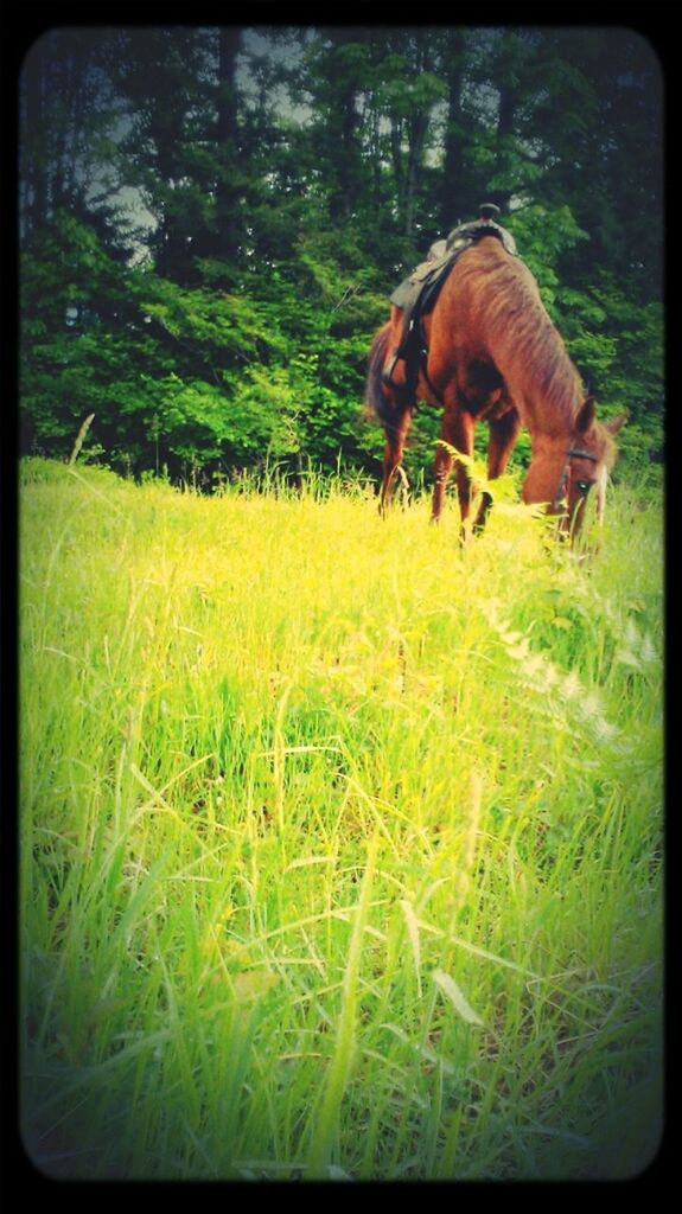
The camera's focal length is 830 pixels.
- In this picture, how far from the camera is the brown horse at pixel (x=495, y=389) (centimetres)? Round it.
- 420 centimetres from the camera.
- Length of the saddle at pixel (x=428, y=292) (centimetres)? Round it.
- I'd guess 90 centimetres.
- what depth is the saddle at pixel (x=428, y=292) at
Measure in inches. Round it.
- Somewhere near 161 inches.
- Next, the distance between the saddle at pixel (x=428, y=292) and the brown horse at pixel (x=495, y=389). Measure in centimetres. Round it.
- Around 58 centimetres.
